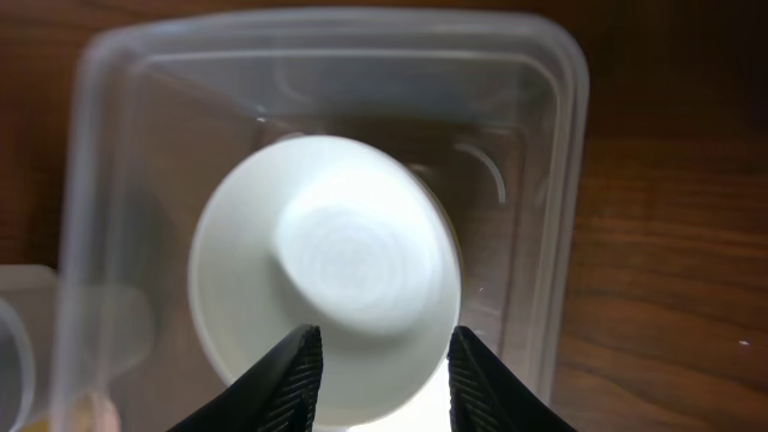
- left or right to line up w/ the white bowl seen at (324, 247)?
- left
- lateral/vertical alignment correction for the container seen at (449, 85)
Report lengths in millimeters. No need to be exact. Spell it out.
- twenty-nine millimetres to the right and fifty-two millimetres up
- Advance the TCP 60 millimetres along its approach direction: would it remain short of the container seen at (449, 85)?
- yes
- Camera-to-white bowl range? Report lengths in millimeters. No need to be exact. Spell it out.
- one hundred seventy-three millimetres
